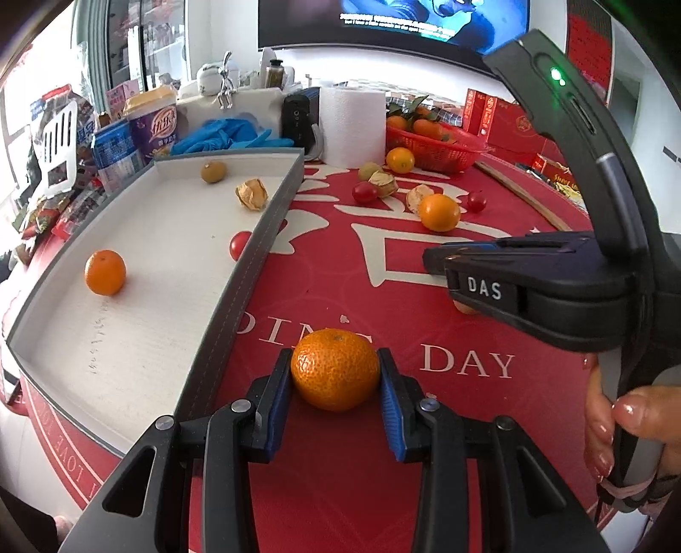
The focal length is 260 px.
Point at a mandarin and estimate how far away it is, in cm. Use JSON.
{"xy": [336, 369], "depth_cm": 9.4}
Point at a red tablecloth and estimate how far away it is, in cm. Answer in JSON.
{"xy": [340, 272], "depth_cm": 17.6}
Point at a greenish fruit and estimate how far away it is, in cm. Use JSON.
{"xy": [213, 171], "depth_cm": 24.6}
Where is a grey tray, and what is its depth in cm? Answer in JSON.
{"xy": [251, 264], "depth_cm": 14.9}
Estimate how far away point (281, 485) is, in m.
0.09
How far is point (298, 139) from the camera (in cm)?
30.0
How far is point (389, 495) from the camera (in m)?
0.09
